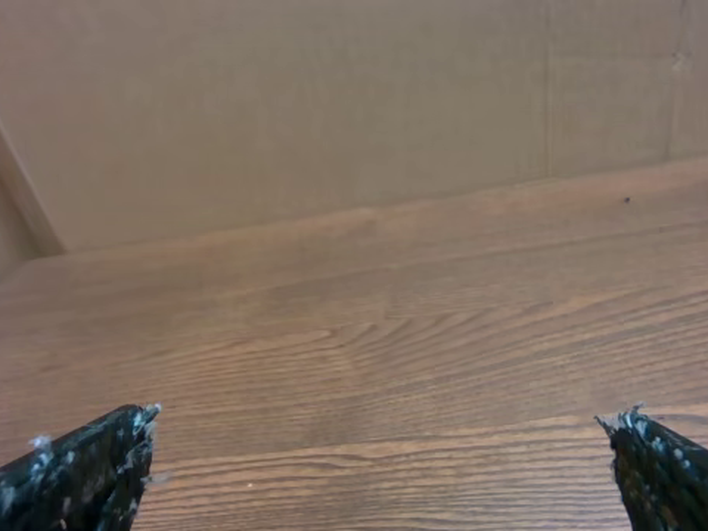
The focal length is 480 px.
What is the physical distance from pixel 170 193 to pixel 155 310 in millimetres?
204

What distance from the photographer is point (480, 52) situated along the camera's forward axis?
0.528 meters

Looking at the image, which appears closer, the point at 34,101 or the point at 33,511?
the point at 33,511

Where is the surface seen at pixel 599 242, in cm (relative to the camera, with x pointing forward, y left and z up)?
(43.3, -23.1, 2.2)

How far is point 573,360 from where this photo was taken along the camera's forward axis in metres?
0.317

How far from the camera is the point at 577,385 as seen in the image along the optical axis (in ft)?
0.981

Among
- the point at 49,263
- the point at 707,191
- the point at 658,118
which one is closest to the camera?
the point at 707,191

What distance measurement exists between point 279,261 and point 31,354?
25.2 cm

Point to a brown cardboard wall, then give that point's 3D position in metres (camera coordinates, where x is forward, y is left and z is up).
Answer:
(359,105), at (0.570, -0.007, 0.190)

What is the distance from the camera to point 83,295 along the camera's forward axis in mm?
573

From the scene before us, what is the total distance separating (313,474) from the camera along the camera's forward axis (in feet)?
0.952

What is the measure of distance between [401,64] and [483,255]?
246mm

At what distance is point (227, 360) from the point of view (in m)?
0.405

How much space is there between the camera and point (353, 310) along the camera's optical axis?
0.428m

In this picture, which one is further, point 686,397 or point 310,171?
point 310,171

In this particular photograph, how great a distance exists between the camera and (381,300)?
43.2 centimetres

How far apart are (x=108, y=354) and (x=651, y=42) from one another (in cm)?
64.7

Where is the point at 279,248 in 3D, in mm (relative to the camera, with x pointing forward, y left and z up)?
(569, 86, 20)
